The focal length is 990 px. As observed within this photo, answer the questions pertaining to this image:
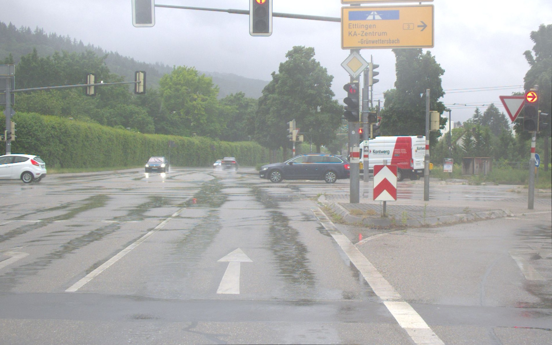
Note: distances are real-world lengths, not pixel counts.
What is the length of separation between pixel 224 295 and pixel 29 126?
60709 millimetres

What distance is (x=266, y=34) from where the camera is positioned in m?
27.8

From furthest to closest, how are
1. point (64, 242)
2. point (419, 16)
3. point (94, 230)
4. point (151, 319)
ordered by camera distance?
point (419, 16) → point (94, 230) → point (64, 242) → point (151, 319)

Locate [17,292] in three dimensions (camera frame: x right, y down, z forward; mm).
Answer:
(-2674, 1274, 10245)

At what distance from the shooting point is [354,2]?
27843mm

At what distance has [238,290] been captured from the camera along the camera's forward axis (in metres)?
10.8

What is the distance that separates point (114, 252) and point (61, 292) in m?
3.96

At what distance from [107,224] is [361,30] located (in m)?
11.1

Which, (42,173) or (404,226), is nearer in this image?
(404,226)

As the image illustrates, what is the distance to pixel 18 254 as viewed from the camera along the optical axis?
13.9 meters

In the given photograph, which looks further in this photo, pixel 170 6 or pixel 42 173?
pixel 42 173

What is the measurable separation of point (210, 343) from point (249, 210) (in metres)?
16.3

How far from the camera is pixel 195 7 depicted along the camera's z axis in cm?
2795

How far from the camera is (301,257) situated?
68.1 feet

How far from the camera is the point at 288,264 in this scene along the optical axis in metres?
20.8

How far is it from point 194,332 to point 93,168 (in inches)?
2674

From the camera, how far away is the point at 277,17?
27787 millimetres

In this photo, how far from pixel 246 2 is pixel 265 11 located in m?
0.59

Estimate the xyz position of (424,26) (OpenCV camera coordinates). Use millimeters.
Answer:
(4210, -3956, 27514)

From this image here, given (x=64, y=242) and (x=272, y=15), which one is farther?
(x=272, y=15)

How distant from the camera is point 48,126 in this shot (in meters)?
70.2

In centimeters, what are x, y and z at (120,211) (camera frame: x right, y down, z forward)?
(-366, 101, 2347)

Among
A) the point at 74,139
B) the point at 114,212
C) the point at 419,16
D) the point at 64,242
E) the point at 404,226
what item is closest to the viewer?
the point at 64,242
